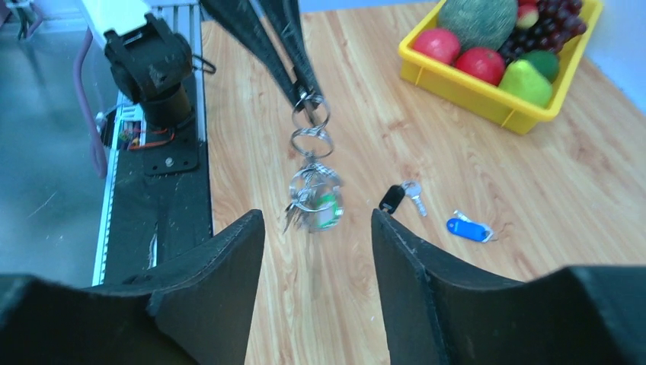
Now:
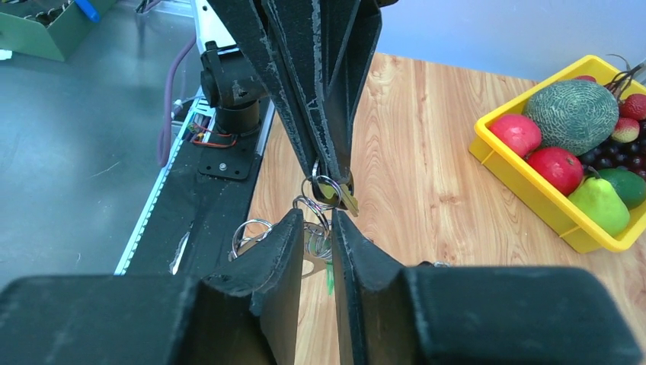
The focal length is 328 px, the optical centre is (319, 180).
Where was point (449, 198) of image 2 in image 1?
[397, 124]
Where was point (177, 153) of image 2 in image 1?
[117, 165]
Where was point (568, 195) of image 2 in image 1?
[498, 85]
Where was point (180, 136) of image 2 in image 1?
[114, 148]
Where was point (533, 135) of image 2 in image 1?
[452, 43]
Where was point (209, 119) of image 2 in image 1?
[139, 123]
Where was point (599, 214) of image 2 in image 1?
[526, 92]
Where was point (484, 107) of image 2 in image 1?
[402, 36]
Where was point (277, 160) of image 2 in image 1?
[223, 140]
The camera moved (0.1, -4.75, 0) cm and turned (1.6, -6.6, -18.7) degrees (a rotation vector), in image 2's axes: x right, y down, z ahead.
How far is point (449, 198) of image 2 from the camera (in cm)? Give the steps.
In image 1: (397, 124)
Lens distortion: small
Without the rotation = (397, 124) rotated by (-1.6, 6.6, 18.7) degrees = (450, 166)
Shift in y = 166 - 198 = -32 px
Pixels from centre = 166 - 180 = -14 px
Depth = (focal length × move down - pixels from centre × move ahead) / shift = (328 × (-4.75) - (-14) × 0) / (-32) = (-1558 - 0) / (-32) = -1558 / (-32) = 48.7 cm
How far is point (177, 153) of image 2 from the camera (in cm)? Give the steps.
In image 1: (117, 165)
Lens distortion: small
Without the rotation = (117, 165) rotated by (-1.6, 6.6, 18.7) degrees = (179, 120)
Shift in y = 120 - 153 = -33 px
Pixels from centre = 120 - 180 = -60 px
Depth = (focal length × move down - pixels from centre × move ahead) / shift = (328 × (-4.75) - (-60) × 0) / (-33) = (-1558 - 0) / (-33) = -1558 / (-33) = 47.2 cm
